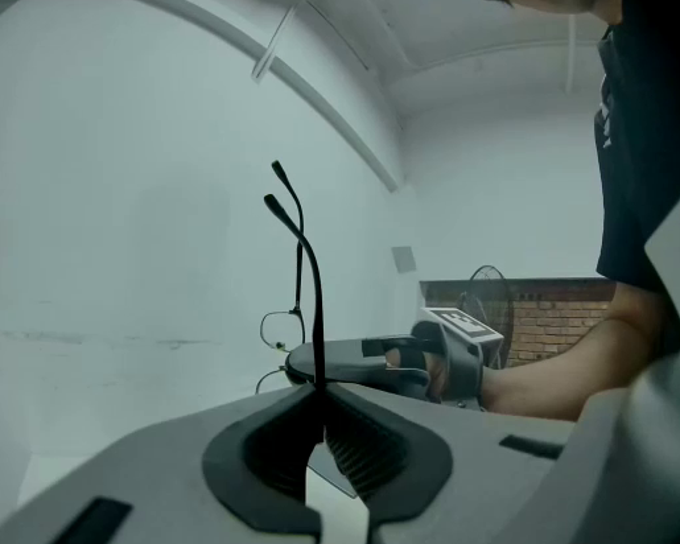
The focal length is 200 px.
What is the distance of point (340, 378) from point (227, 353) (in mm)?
487

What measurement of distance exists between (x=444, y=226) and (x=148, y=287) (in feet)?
5.893

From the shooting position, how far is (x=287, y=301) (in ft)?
2.201

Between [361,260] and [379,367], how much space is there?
0.984 m

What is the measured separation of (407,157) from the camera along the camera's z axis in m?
1.799

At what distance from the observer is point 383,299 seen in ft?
4.348

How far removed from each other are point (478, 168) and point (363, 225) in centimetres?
127.7

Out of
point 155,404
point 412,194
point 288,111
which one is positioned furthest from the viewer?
point 412,194

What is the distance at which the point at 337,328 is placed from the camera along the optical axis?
2.934ft

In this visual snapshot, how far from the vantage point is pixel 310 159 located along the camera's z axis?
0.822 m

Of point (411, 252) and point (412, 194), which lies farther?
point (412, 194)

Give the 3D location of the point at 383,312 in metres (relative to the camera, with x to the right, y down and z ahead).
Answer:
(0.294, 0.266, 1.314)

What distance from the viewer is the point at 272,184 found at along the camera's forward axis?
2.126ft

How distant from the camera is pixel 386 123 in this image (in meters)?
1.555

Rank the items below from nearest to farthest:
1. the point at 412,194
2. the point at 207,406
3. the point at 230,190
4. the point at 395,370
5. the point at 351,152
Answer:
the point at 395,370
the point at 207,406
the point at 230,190
the point at 351,152
the point at 412,194

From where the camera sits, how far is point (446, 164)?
1.623 m

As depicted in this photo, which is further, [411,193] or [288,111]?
[411,193]

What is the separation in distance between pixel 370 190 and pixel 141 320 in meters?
1.315

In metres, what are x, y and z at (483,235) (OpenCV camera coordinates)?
(1.119, -0.293, 1.405)

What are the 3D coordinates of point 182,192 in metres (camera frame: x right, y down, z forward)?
(-0.394, -0.215, 0.406)

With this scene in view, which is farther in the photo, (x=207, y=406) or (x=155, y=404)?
(x=207, y=406)

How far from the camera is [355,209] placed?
1.096 metres

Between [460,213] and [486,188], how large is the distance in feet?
1.085
